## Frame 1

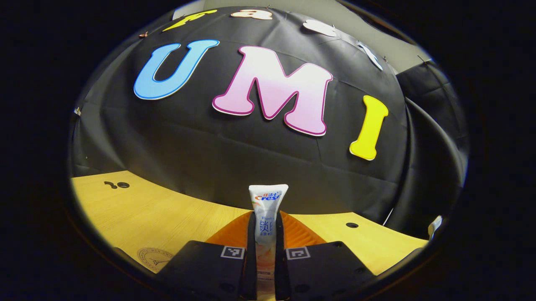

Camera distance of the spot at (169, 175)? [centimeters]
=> That's 37.5 centimeters.
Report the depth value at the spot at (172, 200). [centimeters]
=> The camera is 34.0 centimeters from the spot at (172, 200).
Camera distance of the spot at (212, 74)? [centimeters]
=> Approximately 31.7 centimeters.
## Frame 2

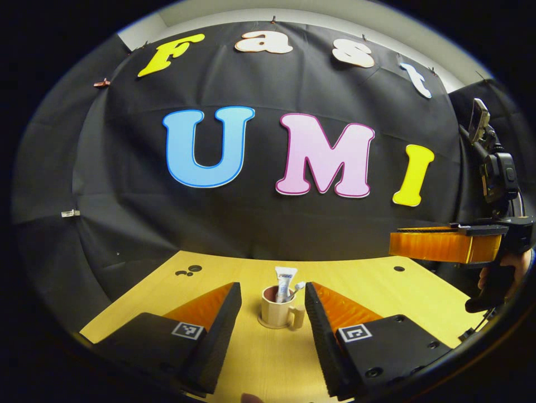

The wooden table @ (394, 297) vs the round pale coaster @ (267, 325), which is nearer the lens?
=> The round pale coaster is in front.
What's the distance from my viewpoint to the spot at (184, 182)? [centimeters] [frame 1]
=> 38.9 centimeters, roughly.
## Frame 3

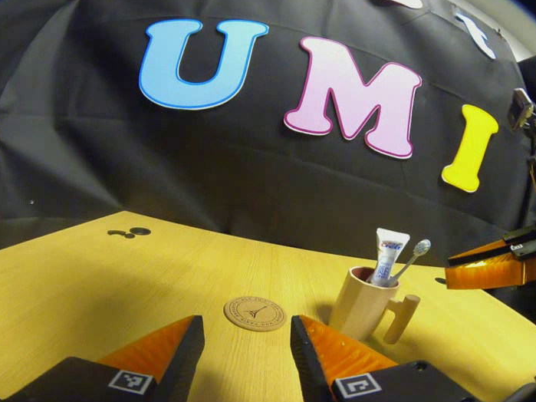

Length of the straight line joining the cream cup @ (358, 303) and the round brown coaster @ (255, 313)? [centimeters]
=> They're about 14.9 centimeters apart.
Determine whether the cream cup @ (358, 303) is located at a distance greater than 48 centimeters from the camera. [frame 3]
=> No
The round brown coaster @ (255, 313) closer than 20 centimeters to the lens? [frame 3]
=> No
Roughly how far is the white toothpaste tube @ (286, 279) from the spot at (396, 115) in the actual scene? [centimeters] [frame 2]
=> It's about 78.4 centimeters.
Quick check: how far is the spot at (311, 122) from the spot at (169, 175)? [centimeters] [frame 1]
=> Somewhere around 52.9 centimeters.
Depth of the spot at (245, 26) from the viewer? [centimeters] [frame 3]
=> The camera is 47.6 centimeters from the spot at (245, 26).
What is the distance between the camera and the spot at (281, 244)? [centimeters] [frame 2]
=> The depth is 68.6 centimeters.
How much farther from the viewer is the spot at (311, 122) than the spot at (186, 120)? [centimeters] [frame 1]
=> I'd say 5.8 centimeters.
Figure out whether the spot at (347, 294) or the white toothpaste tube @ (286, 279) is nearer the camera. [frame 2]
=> The white toothpaste tube @ (286, 279) is the nearer one.
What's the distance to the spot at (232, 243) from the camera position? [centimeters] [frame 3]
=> 62.1 centimeters or so.
